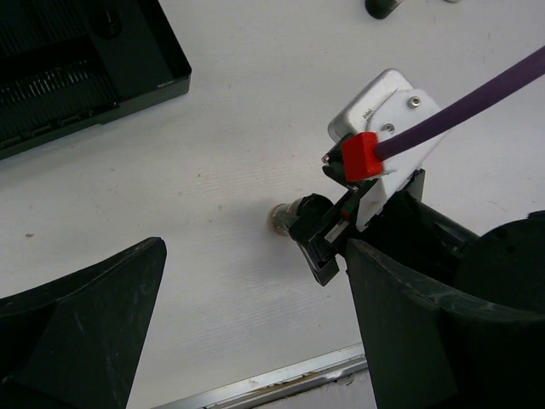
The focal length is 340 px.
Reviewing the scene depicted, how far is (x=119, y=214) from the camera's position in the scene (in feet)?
1.205

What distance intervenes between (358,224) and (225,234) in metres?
0.224

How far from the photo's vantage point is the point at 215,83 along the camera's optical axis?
40.8 centimetres

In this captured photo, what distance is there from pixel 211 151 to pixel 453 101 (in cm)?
37.7

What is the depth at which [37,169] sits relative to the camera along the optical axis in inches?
13.75

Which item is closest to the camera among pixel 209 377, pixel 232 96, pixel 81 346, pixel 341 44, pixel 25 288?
pixel 81 346

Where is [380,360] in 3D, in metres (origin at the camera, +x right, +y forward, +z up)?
(0.036, 0.106, -0.049)

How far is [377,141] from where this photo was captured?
15.0 centimetres

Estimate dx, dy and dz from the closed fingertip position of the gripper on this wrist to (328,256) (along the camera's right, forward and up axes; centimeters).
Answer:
(4.8, 7.9, -1.7)

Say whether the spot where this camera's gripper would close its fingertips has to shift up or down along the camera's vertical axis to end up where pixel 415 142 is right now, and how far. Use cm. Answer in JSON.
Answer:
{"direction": "up", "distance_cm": 4.2}

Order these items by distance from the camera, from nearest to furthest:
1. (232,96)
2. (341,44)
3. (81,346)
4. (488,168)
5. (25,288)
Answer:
1. (81,346)
2. (25,288)
3. (232,96)
4. (341,44)
5. (488,168)

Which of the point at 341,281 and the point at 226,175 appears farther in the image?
the point at 341,281

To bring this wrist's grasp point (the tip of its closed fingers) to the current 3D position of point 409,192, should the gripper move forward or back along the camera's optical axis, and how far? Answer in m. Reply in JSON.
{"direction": "forward", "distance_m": 0.067}

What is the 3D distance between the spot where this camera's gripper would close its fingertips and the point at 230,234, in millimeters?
252

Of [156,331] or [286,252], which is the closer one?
[156,331]

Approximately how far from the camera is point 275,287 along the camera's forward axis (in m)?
0.407

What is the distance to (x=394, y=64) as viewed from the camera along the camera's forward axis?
0.481 meters

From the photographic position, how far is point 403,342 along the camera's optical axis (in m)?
0.088

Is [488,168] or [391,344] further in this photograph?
[488,168]

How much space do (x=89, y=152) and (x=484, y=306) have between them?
38.7 cm

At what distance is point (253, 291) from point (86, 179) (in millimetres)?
226

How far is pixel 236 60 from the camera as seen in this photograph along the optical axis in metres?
0.418

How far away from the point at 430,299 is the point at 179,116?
0.368 meters

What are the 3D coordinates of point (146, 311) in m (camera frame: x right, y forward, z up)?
(-0.046, 0.130, -0.040)

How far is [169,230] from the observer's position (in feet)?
1.246

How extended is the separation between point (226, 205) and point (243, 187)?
0.099 feet

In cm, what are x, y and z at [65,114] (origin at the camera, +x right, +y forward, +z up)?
(-21.3, 35.2, 9.9)
